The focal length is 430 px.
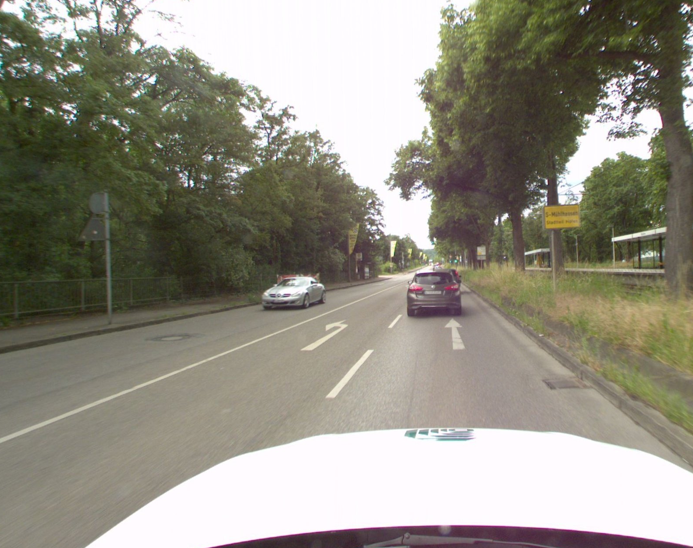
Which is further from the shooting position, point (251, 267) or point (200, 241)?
point (251, 267)

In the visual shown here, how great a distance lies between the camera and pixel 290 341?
9844 millimetres

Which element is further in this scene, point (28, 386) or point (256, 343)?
point (256, 343)

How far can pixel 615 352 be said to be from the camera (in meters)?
4.29

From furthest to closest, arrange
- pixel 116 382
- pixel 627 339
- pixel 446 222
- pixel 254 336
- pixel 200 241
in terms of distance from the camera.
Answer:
pixel 446 222, pixel 200 241, pixel 254 336, pixel 116 382, pixel 627 339

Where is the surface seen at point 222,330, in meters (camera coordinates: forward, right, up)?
(12.43, -3.19, -1.48)

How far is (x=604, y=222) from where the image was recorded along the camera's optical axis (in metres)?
42.4

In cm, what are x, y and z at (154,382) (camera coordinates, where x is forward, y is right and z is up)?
(675, -261, -151)

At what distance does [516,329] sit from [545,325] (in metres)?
0.98

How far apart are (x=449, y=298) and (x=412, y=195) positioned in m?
13.7

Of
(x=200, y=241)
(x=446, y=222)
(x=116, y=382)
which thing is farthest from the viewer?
(x=446, y=222)

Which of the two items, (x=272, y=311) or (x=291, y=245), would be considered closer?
(x=272, y=311)

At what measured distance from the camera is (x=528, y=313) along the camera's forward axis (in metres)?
9.33

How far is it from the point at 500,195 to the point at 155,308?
16.3 metres

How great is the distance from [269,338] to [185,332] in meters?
2.93

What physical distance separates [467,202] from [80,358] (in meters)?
23.4

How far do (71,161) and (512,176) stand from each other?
15.9 meters

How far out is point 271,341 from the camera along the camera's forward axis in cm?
995

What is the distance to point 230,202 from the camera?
71.7 ft

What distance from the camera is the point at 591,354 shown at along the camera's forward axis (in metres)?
5.18

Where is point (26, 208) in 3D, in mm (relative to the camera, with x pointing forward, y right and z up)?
(13585, -8407, 1771)

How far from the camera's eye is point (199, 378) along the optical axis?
6873 mm

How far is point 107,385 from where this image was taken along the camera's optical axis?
22.2ft
